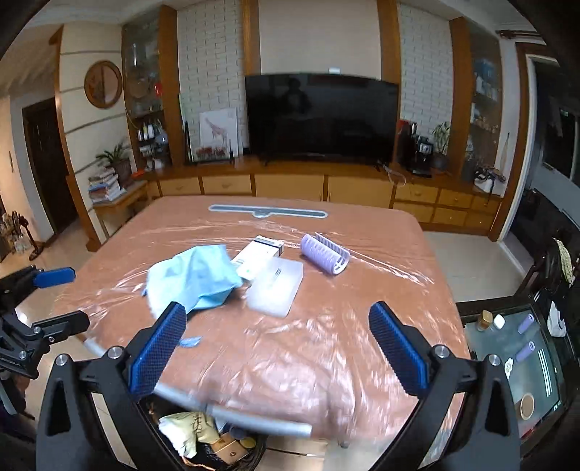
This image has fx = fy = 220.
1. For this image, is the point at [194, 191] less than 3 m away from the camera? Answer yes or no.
Yes
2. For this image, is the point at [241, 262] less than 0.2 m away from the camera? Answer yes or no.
No
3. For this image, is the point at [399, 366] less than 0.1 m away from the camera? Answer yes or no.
Yes
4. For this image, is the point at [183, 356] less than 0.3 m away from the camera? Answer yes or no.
Yes
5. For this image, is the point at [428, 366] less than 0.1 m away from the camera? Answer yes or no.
Yes
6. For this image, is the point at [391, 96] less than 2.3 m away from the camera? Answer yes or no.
Yes
